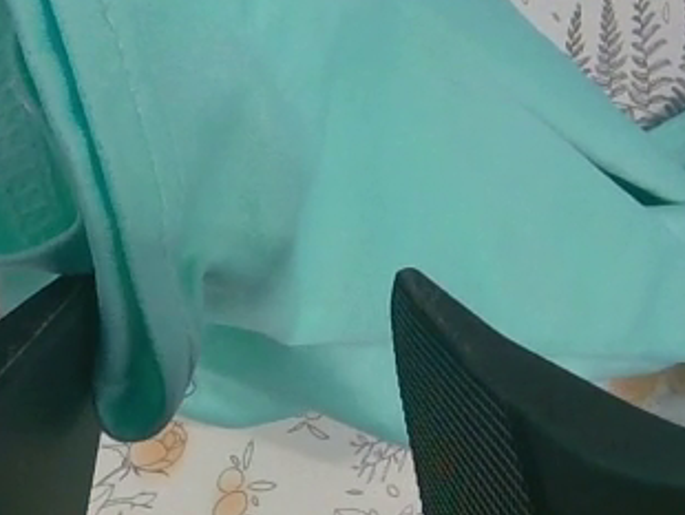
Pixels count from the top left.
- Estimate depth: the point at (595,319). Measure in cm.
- 29.9 centimeters
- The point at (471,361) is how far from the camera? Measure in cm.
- 10.1 centimeters
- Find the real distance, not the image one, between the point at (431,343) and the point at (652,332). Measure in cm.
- 22.9 centimeters
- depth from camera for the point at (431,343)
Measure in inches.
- 4.6 inches
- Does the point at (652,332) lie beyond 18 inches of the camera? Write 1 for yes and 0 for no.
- 0
